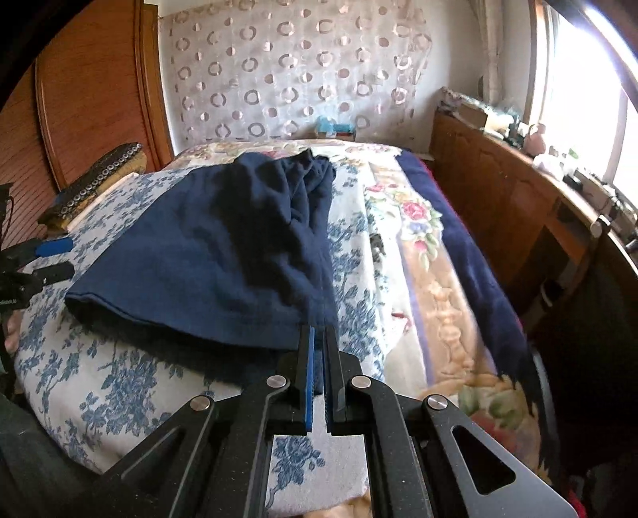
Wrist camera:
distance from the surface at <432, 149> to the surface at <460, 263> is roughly 164.8 centimetres
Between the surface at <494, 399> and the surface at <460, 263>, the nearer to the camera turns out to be the surface at <494, 399>.
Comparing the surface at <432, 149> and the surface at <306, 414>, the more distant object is the surface at <432, 149>.
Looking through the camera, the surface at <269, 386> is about 7.6 centimetres away.
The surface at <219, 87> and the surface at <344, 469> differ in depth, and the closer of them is the surface at <344, 469>.
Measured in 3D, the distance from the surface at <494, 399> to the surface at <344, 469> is 40.1 centimetres.
